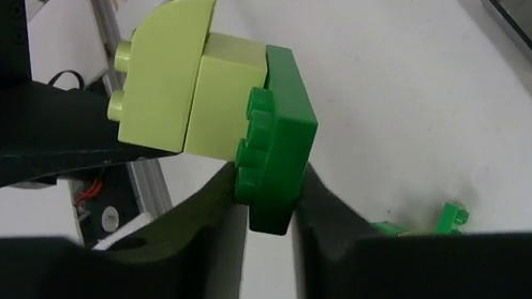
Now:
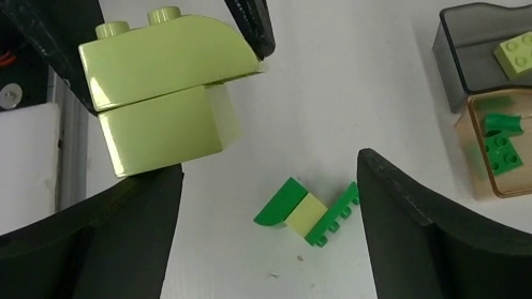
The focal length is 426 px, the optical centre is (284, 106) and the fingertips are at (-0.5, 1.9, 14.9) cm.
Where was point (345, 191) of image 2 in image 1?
[443, 208]
